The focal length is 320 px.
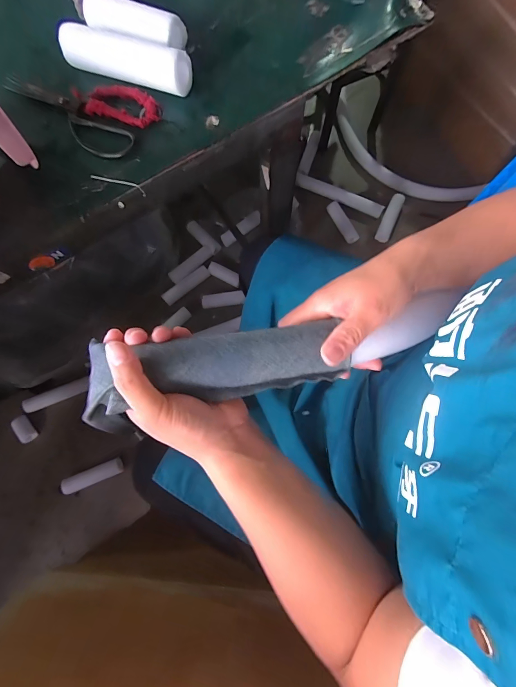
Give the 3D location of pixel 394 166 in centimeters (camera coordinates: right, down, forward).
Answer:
(54.5, -71.1, 126.0)

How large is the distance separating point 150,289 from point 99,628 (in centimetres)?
82.7

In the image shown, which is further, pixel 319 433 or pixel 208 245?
pixel 208 245

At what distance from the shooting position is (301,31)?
43.4 centimetres

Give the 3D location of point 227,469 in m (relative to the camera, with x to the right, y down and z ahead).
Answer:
(-0.023, 0.096, 0.248)

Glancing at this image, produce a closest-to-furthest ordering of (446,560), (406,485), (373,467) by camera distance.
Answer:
(446,560), (406,485), (373,467)

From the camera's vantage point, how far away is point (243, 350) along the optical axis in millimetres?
244

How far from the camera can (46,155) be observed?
385mm

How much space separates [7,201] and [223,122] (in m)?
0.28

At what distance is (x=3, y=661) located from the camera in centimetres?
32.1

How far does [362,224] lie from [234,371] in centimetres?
106.9

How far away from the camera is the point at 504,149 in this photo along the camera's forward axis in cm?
102.6

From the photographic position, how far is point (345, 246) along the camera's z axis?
1113mm

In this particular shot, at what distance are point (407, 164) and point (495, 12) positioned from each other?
0.44 m

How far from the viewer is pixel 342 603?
0.813 ft

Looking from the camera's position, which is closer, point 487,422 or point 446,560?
point 446,560

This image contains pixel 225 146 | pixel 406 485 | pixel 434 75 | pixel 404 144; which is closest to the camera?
pixel 406 485

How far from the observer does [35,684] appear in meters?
0.30

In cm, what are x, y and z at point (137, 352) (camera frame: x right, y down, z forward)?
(-8.6, 0.6, 23.0)

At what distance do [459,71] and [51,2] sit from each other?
1158 millimetres

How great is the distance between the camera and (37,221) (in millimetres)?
365

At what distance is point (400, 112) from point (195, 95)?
3.639ft

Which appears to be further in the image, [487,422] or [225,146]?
[225,146]
